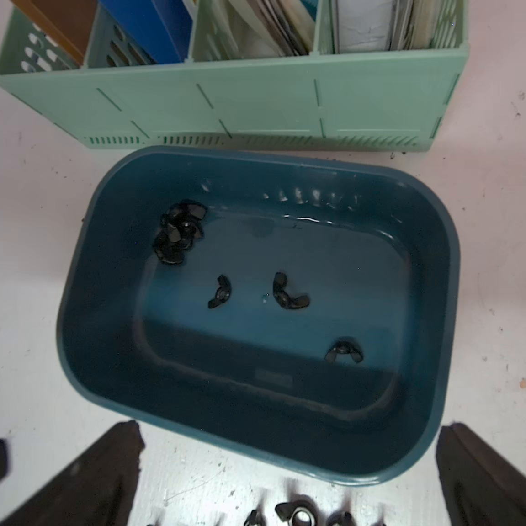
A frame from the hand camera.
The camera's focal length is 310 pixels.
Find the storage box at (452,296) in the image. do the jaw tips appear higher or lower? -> lower
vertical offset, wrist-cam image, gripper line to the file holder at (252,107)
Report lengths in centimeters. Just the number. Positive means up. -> 8.5
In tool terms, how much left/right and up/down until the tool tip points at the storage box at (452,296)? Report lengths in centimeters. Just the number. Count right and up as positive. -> 8.3, 0.2
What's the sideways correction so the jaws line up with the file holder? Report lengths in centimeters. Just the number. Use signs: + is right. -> -3.4
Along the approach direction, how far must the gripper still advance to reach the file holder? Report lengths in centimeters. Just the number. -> 19.0
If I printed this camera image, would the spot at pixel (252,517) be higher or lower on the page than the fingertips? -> lower
